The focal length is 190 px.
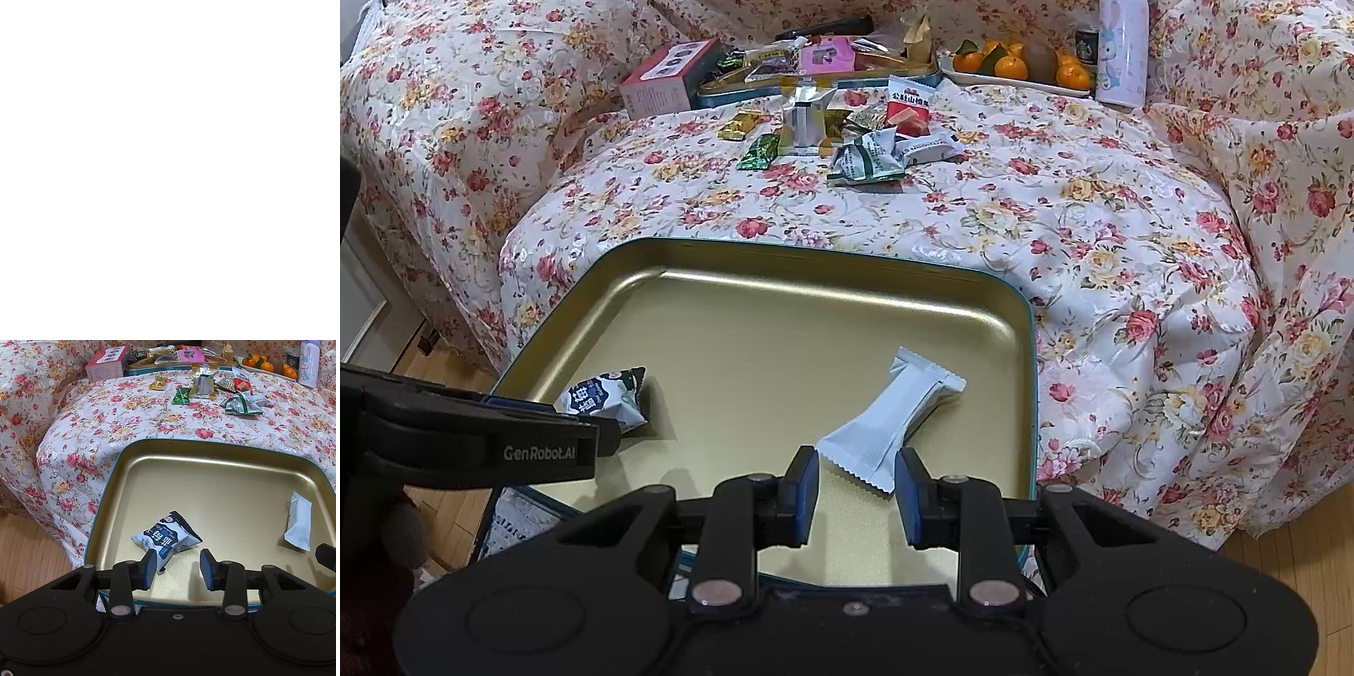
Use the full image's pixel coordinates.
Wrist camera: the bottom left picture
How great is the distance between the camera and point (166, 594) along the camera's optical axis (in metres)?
0.184

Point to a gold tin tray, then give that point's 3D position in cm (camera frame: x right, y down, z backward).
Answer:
(218, 474), at (7.0, -4.7, -26.1)

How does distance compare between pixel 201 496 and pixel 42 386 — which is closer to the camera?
pixel 201 496

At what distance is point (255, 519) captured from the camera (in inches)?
8.86

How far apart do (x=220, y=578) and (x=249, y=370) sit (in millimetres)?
555

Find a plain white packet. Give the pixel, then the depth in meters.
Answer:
(298, 521), 0.194 meters

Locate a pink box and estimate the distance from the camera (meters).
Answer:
[105, 364], 0.371 meters

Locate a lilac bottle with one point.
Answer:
(308, 363)

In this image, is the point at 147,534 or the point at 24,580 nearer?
the point at 147,534

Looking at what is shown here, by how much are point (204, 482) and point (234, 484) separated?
0.136 feet

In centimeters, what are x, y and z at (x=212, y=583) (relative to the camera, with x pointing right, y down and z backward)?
(2.3, 4.0, -9.4)

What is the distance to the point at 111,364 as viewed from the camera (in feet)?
1.222

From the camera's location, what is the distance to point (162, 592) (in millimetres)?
185

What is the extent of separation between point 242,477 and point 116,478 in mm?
174

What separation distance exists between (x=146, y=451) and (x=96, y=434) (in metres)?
0.099

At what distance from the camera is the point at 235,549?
207 mm

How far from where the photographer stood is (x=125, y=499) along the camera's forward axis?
0.809 ft

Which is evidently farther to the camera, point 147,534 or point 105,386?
point 105,386

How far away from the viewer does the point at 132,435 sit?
280 mm

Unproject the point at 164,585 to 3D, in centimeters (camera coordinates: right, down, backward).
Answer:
(-0.4, 8.1, -18.9)

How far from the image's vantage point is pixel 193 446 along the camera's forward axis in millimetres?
264
